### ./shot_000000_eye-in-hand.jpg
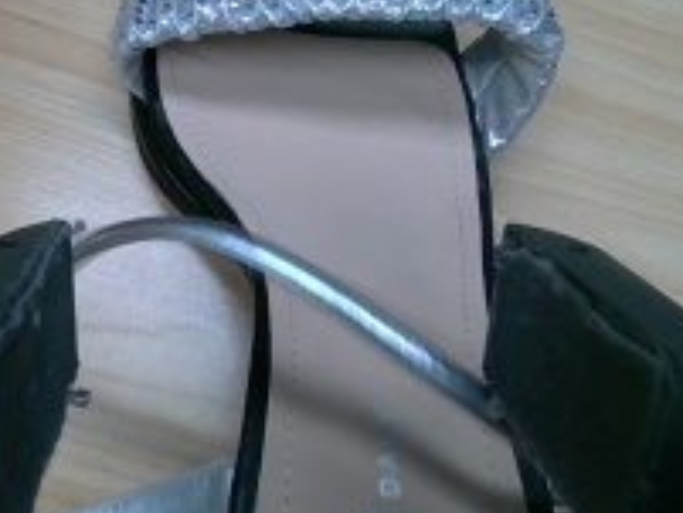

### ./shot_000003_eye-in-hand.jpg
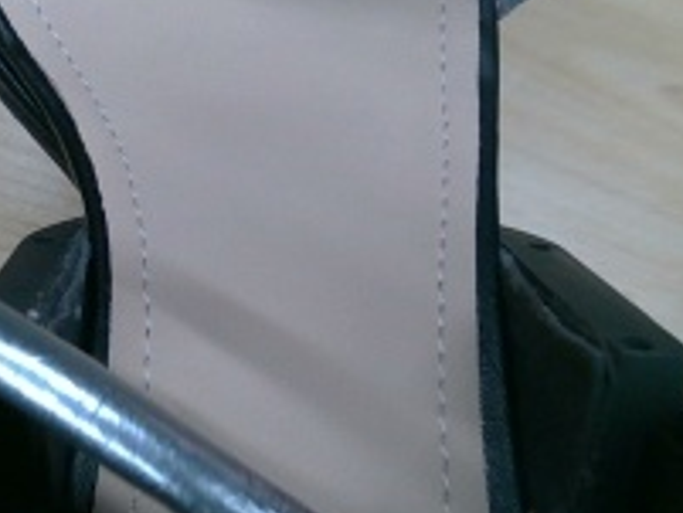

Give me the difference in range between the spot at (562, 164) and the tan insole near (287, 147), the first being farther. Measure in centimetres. 11.9 cm
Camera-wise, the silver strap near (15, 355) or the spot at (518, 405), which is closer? the silver strap near (15, 355)
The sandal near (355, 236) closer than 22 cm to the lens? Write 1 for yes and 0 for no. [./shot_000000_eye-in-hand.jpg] 1
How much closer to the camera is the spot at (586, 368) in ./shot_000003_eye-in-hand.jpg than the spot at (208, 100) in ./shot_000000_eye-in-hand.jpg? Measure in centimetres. 10.2 cm
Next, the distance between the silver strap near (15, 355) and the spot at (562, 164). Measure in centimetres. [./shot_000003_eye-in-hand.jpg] 17.3 cm
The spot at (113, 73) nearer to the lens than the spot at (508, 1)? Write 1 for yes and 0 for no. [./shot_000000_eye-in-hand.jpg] 0
